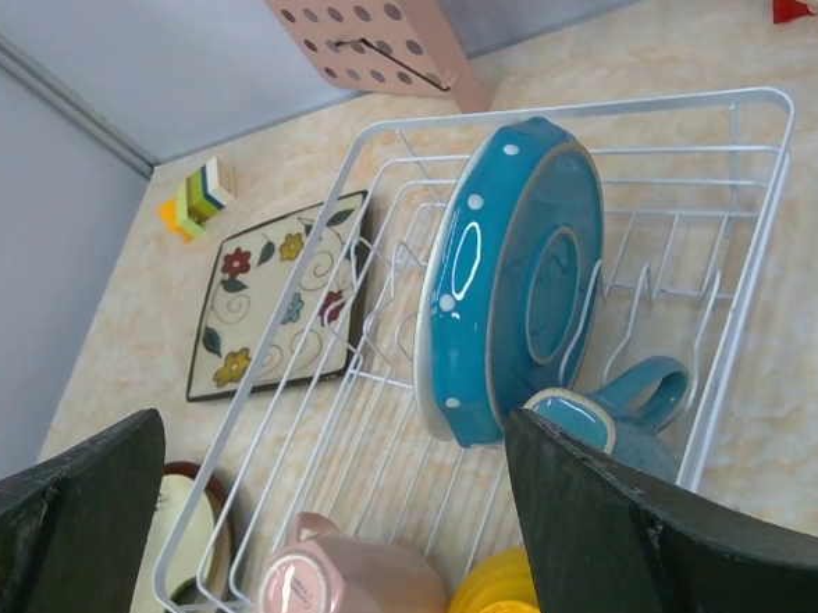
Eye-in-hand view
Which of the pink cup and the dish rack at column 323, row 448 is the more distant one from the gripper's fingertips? The dish rack
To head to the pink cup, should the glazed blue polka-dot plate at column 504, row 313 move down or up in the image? Down
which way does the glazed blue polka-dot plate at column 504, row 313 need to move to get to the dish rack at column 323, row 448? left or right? Left
